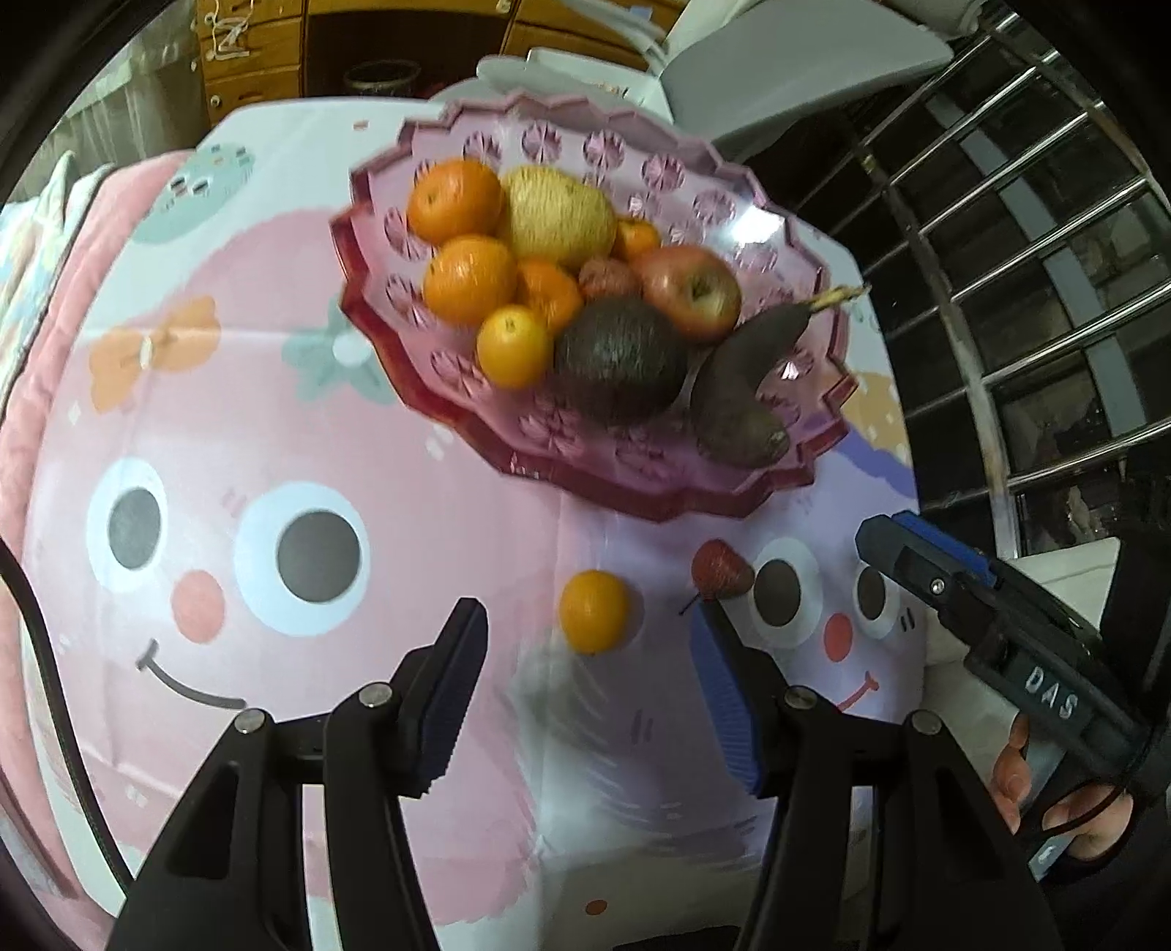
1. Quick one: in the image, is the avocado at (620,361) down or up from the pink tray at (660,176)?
Down
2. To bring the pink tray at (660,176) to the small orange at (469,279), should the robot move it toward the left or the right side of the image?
Left
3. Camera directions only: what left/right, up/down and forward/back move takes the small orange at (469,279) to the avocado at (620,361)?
Right by 0.058 meters / down by 0.036 meters / forward by 0.002 meters
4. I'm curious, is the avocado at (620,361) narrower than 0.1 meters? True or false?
True
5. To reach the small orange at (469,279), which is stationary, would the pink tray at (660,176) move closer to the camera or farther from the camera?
Closer
